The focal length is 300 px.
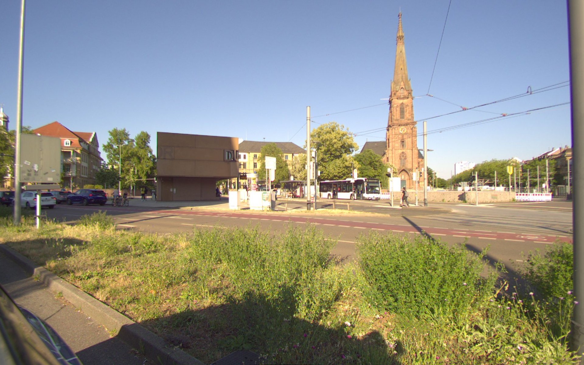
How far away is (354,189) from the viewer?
39.8m

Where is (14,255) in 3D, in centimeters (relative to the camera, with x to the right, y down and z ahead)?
(-560, 148, 624)

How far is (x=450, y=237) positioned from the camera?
9.55m

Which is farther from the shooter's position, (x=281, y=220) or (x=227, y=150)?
(x=227, y=150)

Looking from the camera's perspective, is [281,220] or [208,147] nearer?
[281,220]

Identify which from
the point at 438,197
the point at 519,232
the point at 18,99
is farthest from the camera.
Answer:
the point at 438,197

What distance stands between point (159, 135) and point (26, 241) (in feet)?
88.9

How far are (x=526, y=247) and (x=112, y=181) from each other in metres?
55.2

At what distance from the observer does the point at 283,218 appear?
612 inches

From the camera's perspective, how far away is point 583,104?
2.38 m

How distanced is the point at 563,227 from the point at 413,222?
5.57 metres

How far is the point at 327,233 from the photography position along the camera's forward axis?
415 inches

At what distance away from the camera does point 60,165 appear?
11.3 meters

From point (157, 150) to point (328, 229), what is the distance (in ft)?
88.8

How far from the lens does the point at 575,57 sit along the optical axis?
2.43 meters

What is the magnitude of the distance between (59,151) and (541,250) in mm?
15357

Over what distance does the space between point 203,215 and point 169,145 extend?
18.1 meters

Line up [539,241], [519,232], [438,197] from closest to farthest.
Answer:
[539,241], [519,232], [438,197]

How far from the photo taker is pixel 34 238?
27.4 ft

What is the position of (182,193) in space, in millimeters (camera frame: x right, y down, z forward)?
(-12860, 1478, 37325)

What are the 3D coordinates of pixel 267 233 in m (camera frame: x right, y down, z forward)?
(-0.72, 1.78, 10.81)

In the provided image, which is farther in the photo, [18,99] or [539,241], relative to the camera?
[18,99]

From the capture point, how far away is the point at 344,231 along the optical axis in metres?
10.9
